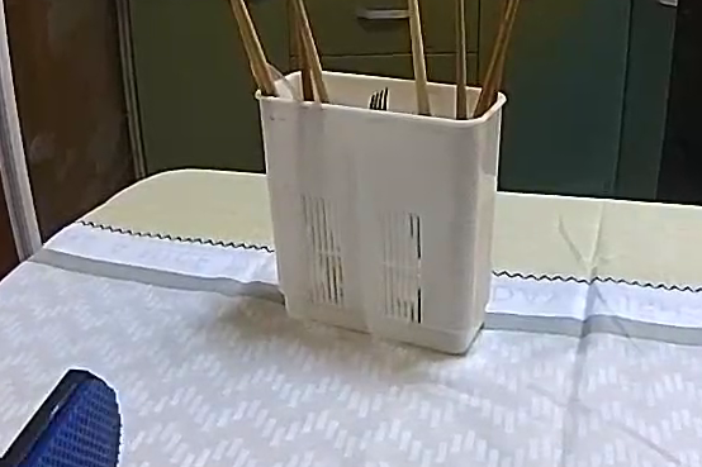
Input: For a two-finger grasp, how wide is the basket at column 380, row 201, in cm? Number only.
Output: 14.1
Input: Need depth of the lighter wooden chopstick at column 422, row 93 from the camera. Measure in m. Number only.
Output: 0.477
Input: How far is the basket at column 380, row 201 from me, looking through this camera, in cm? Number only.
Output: 45.4
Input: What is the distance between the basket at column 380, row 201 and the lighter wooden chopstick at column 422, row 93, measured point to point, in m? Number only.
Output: 0.073
